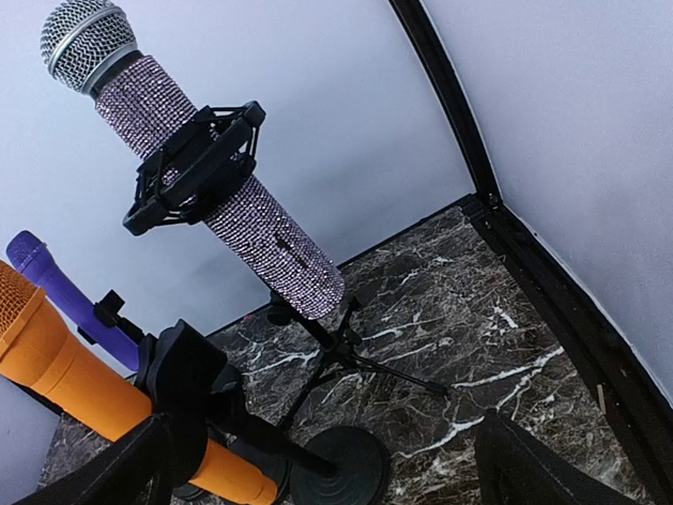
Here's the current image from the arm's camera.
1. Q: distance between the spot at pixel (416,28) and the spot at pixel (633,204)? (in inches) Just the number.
13.2
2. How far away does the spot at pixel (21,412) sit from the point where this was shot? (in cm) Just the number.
66.9
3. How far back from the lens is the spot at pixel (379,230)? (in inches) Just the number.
22.9
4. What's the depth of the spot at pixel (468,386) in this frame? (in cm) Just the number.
33.0
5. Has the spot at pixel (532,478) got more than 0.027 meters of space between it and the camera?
yes
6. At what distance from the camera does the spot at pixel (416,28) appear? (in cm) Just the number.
40.1
